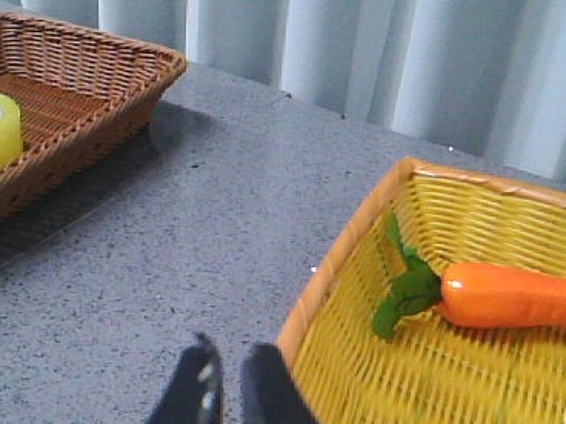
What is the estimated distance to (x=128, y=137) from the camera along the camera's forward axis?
25.94 inches

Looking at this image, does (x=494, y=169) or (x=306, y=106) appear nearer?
(x=494, y=169)

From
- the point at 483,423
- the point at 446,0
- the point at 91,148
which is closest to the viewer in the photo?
the point at 483,423

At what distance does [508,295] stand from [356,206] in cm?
18.2

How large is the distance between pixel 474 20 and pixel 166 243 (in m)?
0.362

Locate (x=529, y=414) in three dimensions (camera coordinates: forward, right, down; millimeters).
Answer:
(436, 136, 112)

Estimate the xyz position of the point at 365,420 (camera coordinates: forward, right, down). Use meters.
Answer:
(0.413, 0.044, 0.112)

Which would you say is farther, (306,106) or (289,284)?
(306,106)

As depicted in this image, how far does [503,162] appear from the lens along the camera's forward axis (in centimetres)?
75.5

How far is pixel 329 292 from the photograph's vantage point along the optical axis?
16.77 inches

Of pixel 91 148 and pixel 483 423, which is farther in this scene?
pixel 91 148

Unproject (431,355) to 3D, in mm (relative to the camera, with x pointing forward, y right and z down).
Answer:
(469, 89, 87)

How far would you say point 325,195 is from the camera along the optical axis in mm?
639

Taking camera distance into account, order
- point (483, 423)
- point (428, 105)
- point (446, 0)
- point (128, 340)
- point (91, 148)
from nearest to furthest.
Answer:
point (483, 423) → point (128, 340) → point (91, 148) → point (446, 0) → point (428, 105)

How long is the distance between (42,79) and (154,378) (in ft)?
1.388

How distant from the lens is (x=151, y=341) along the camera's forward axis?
465mm

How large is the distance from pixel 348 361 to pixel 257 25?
0.511 metres

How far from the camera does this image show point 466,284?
0.476 metres

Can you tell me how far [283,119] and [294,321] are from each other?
39.8 centimetres

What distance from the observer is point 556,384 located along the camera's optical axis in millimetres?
459

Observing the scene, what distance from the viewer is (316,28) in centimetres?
77.9

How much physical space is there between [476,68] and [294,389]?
0.677 m

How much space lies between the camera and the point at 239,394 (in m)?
0.094
